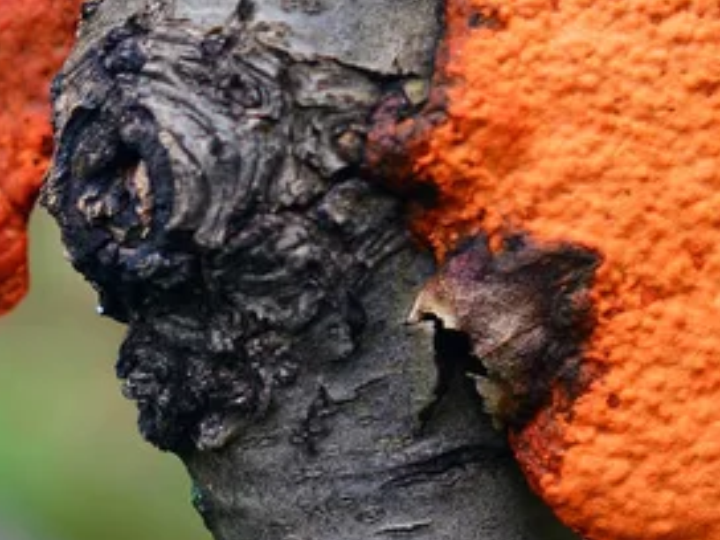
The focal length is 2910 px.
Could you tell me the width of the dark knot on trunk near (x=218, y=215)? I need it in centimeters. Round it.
Roughly 3 centimeters.

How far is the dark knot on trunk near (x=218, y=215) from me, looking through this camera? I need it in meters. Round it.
Roughly 0.23 meters.

